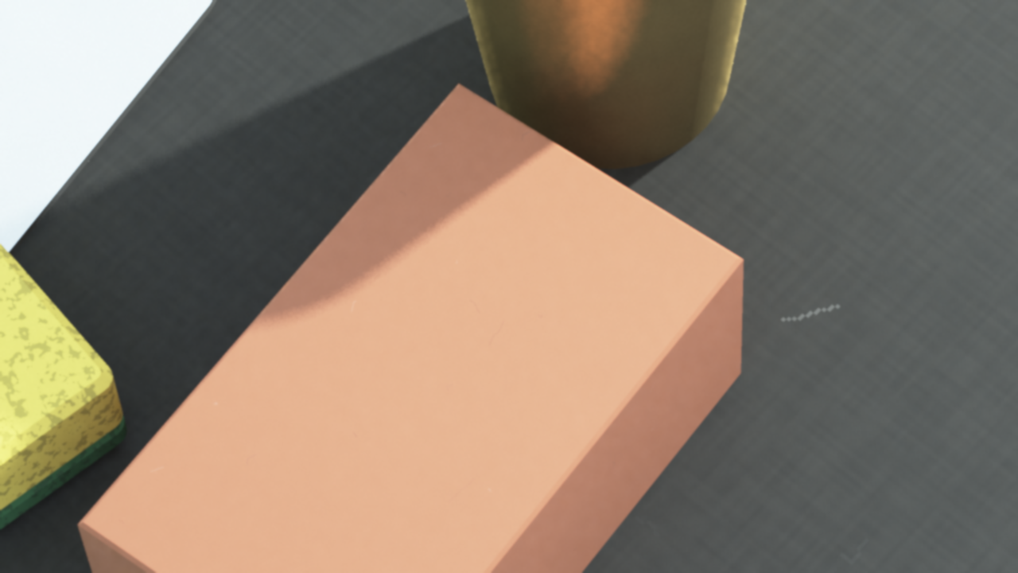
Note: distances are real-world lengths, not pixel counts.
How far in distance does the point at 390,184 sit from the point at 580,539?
0.251ft

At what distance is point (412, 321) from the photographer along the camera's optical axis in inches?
29.81

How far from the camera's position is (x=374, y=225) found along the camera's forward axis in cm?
76.7

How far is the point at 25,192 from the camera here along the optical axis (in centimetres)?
82.7

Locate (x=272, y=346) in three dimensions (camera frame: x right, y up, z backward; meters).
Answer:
(-0.044, -0.011, -0.756)

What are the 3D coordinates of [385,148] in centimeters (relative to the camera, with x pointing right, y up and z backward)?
(-2.5, 2.8, -83.1)

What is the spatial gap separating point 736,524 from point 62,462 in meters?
0.131

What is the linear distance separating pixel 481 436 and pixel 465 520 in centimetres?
1.7

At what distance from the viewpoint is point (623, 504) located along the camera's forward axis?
0.782 m

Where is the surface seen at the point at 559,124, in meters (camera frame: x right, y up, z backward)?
(0.010, 0.032, -0.811)

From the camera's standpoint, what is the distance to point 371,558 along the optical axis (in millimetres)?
734

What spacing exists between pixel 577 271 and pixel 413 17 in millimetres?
106

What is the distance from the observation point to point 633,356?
75.2 centimetres

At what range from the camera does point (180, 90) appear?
0.840 m

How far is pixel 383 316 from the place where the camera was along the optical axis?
0.758 meters

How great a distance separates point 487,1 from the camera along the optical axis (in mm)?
779

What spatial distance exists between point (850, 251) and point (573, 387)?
0.091m
